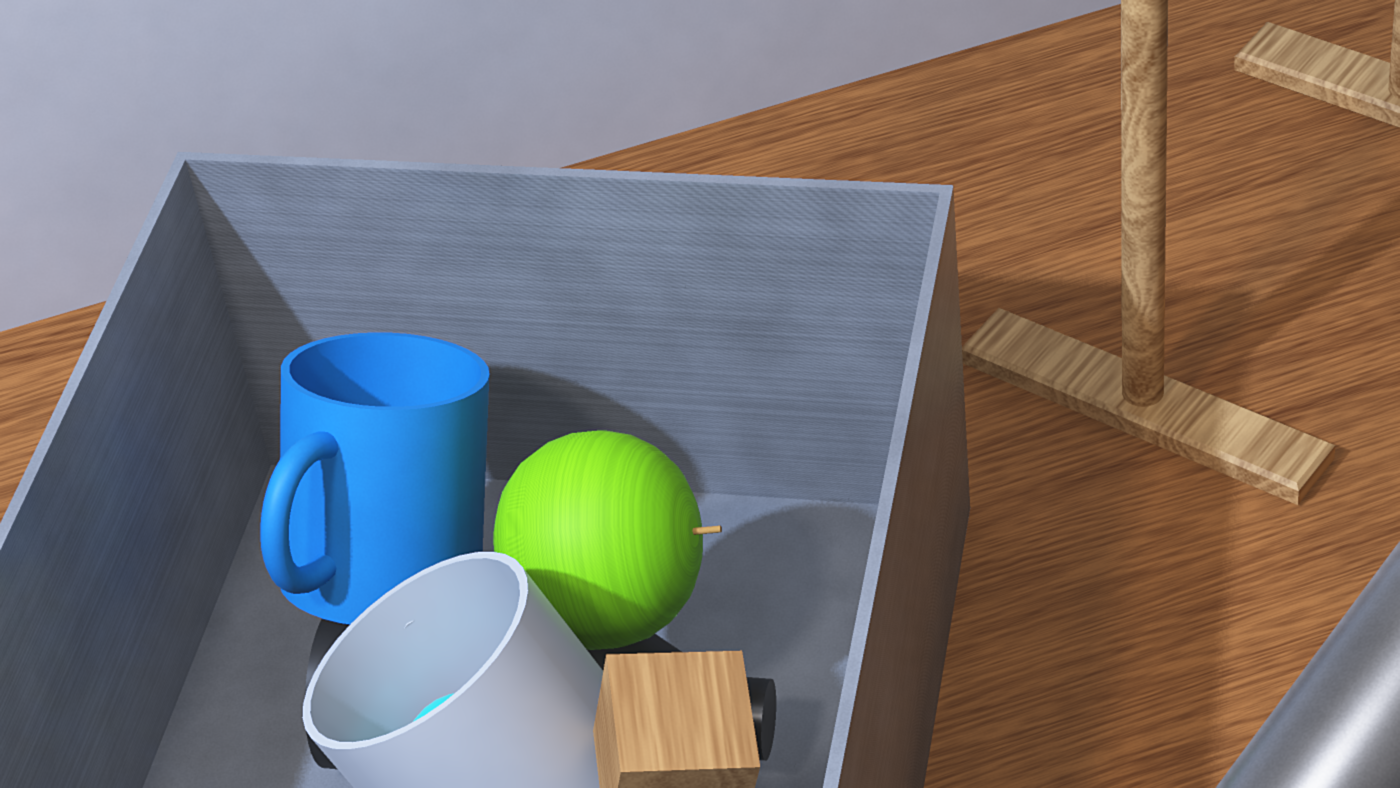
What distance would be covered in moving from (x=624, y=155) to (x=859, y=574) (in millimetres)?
294

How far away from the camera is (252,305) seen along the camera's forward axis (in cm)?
119.8

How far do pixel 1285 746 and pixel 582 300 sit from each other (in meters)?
0.494

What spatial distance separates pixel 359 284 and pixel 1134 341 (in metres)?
0.310

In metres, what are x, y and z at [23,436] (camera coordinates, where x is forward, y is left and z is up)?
(1.296, 0.293, -0.018)

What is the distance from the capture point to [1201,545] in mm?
1182

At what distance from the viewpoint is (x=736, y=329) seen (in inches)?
45.58

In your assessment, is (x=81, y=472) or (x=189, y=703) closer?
(x=81, y=472)

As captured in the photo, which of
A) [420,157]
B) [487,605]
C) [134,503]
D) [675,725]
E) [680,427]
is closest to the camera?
[675,725]

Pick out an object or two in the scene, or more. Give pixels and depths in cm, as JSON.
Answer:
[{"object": "mug", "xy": [431, 659], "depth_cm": 104.3}]

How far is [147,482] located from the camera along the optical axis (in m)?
1.130

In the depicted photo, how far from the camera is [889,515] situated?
976 millimetres

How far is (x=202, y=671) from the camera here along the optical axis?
118.3 centimetres

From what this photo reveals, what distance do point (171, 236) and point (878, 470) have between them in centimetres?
29.3

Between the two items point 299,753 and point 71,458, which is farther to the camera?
point 299,753

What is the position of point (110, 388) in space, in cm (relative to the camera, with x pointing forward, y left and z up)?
(109.0, 21.5, 0.2)

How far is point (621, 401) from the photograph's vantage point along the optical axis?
47.14 inches

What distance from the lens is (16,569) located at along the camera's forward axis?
1.019 m
